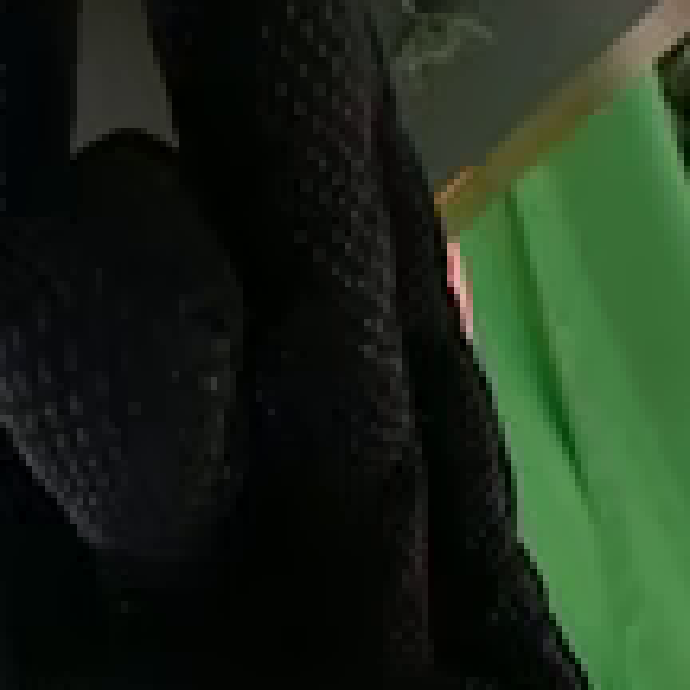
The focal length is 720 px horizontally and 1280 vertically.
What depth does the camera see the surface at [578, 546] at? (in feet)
roughly 5.0 feet
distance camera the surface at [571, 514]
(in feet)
roughly 5.0 feet
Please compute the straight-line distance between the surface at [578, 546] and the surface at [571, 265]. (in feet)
roughly 1.1 feet
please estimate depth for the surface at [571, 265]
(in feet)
roughly 5.2 feet
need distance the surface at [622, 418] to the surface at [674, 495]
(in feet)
roughly 0.4 feet
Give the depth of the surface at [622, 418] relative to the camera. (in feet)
roughly 5.2 feet
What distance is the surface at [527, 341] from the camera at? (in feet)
roughly 5.1 feet
